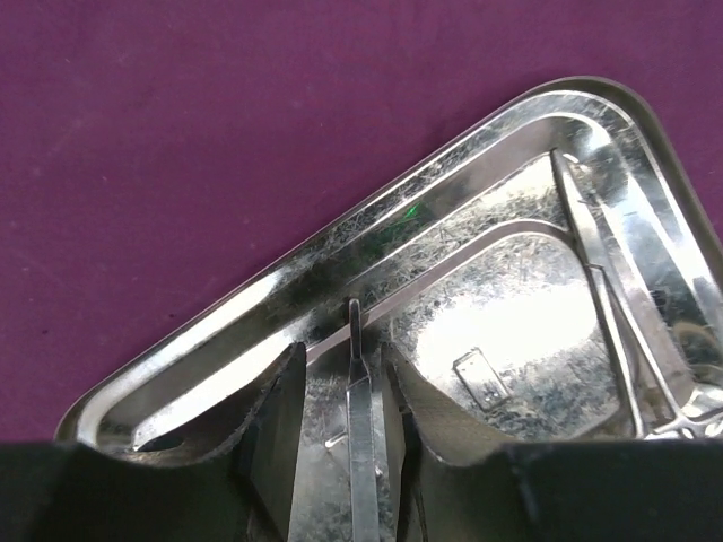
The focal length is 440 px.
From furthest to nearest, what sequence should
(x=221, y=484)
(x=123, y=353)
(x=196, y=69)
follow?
(x=123, y=353), (x=196, y=69), (x=221, y=484)

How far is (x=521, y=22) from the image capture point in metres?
0.143

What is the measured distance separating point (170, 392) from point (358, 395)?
7.3 cm

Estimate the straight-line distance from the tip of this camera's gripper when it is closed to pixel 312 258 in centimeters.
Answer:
3.4

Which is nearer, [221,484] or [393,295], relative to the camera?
[221,484]

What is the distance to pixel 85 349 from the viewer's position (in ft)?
0.540

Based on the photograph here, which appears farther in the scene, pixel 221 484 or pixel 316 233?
pixel 316 233

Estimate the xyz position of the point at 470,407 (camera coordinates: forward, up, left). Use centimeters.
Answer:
(17.2, -5.2, -4.0)

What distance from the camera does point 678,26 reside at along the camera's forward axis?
0.143 meters

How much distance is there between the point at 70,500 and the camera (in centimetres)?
3.3

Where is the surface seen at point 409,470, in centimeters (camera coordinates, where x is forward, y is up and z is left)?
(6.9, -3.1, -0.6)

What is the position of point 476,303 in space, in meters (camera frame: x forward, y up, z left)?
(0.163, -0.011, -0.040)

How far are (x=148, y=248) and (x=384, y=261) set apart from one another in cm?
8.5

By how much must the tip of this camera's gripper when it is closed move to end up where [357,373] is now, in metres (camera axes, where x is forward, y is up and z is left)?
(0.019, -0.013, -0.004)

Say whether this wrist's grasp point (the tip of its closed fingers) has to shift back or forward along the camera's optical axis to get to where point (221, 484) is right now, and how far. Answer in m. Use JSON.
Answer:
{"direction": "back", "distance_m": 0.092}

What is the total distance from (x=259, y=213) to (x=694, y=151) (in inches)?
6.05

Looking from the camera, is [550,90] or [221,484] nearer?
[221,484]

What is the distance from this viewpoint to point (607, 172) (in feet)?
0.497

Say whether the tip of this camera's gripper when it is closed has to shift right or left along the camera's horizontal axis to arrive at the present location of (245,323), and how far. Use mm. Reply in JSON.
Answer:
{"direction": "left", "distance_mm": 37}

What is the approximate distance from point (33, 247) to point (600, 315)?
0.686 feet

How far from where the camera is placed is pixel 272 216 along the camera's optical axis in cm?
15.5

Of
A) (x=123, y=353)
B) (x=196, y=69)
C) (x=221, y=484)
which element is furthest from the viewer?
(x=123, y=353)

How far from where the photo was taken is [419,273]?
16.0 centimetres

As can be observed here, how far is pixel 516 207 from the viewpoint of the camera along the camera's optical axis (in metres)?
0.156

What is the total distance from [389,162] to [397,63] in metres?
0.032

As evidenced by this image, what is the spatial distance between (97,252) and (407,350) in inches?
4.65

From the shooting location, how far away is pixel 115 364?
16.6 cm
